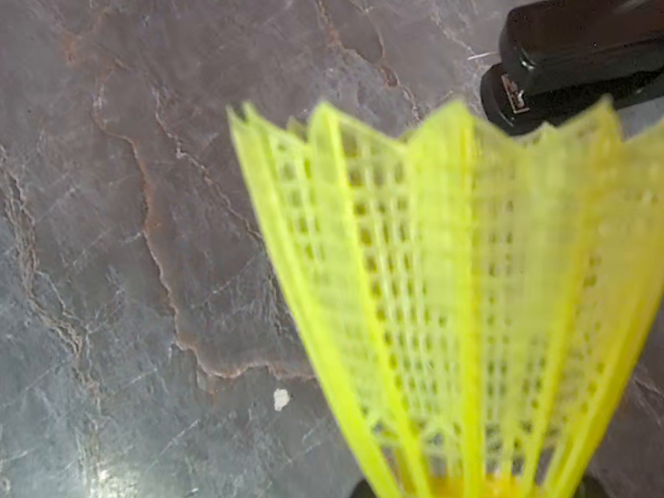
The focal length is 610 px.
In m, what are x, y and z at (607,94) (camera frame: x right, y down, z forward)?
(0.111, -0.058, 0.227)

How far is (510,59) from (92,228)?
0.541 feet

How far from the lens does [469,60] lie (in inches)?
9.96

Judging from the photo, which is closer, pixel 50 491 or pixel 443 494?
pixel 443 494

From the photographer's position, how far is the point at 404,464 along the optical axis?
7.7 cm

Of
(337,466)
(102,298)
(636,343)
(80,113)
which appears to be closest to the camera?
(636,343)

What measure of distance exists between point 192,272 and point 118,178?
0.154ft

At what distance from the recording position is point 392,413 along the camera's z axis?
0.074 meters

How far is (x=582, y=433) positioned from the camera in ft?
0.228

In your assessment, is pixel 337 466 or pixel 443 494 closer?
pixel 443 494

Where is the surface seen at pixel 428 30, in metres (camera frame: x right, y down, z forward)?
(0.043, -0.090, 0.260)

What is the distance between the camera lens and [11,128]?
27.0 centimetres

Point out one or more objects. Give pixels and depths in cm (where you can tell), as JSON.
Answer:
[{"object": "shuttlecock", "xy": [474, 315]}, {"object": "stapler", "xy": [615, 51], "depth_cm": 20.2}]

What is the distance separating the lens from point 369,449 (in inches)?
3.05

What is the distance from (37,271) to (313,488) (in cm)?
12.3

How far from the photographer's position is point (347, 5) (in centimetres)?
26.8

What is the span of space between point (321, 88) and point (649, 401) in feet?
0.561

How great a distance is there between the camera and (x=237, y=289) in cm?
24.1
